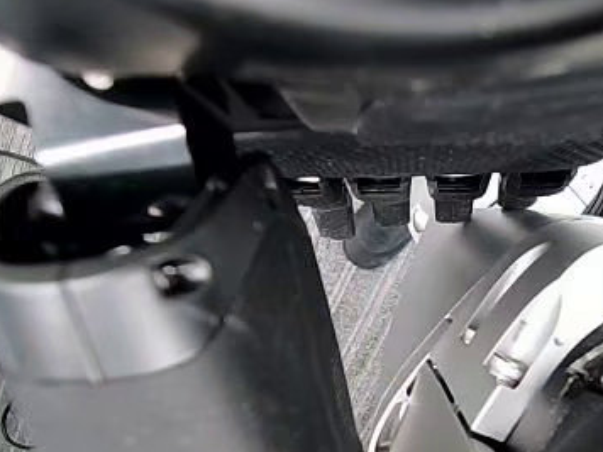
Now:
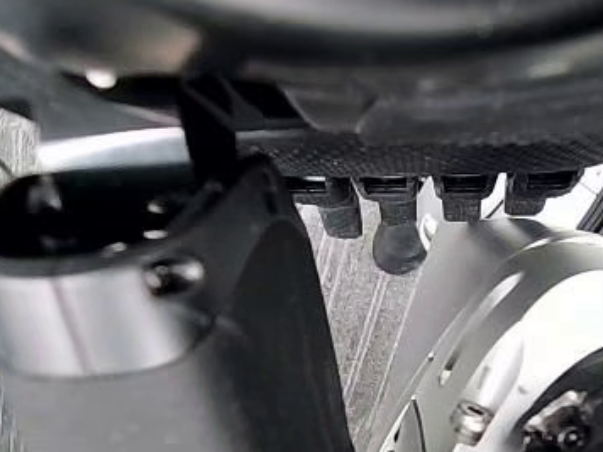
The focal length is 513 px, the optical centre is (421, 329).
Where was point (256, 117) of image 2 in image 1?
on the gripper
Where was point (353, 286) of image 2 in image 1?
hidden
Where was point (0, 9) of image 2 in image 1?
on the gripper
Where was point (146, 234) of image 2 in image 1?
on the gripper
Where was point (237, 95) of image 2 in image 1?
on the gripper
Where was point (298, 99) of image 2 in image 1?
on the gripper
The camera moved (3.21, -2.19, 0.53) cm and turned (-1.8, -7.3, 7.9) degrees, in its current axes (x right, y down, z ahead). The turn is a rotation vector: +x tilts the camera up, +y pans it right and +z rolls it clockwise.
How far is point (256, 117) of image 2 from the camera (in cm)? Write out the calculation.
Match in image 1: it moves with the camera, so can't triangulate
Depth ≈ 6.6 cm
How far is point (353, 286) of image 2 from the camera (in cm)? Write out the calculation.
Match in image 1: hidden, so can't triangulate
Depth ≈ 64.6 cm
